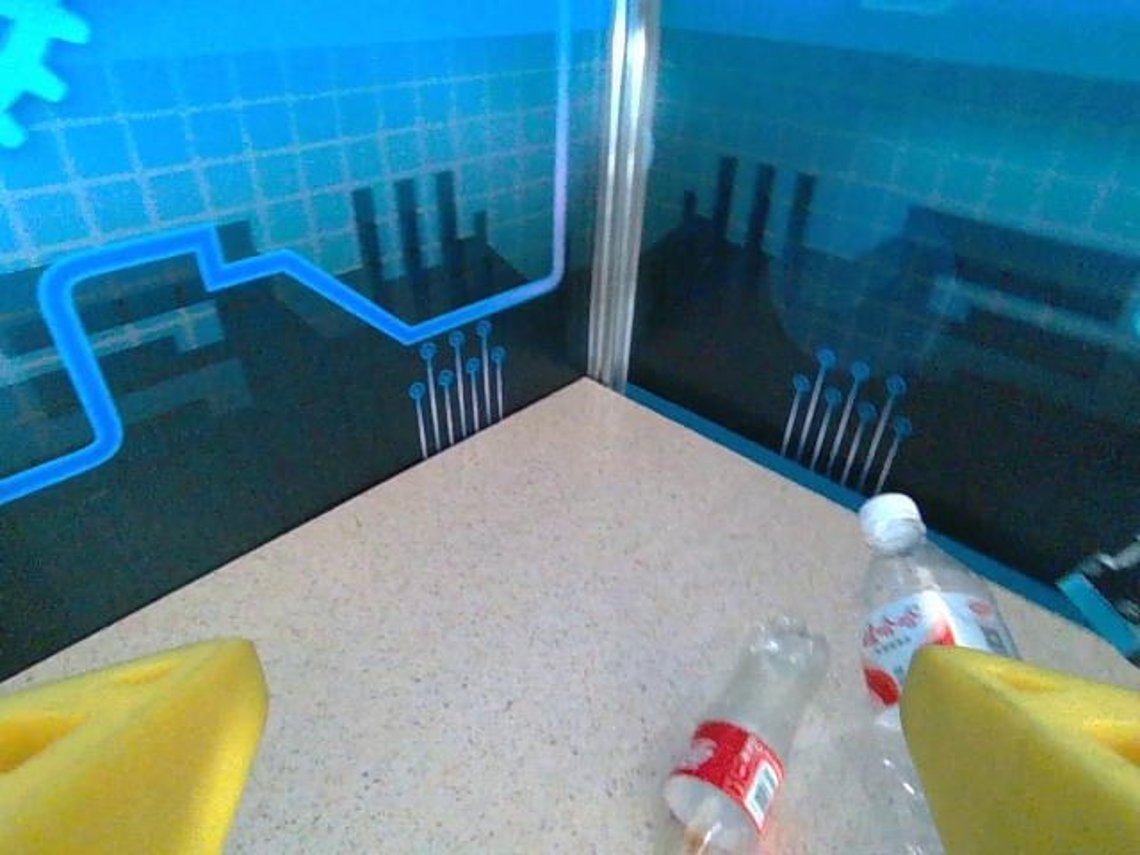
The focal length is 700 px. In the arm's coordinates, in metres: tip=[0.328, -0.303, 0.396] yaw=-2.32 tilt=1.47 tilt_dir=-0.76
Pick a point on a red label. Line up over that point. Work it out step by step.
Red label: pixel (731, 757)
Spot straight below the gripper: below the image
Error right in the image ~ 0.109 m
Error up in the image ~ 0.186 m
Image right, in the arm's axes = (cos(yaw), sin(yaw)) = (cos(-2.32), sin(-2.32)) = (-0.681, -0.732)
Image up, in the arm's axes = (-sin(yaw), cos(yaw)) = (0.732, -0.681)
Move = error right * image right + error up * image up = 0.109 * (-0.681, -0.732) + 0.186 * (0.732, -0.681) = (0.062, -0.206) m
New position = tip + move = (0.328, -0.303) + (0.062, -0.206) = (0.390, -0.509) m
Length of the move = sqrt(0.062**2 + (-0.206)**2) = 0.215 m
Already lined up (within 0.02 m)? 0.215 >= 0.02, so no
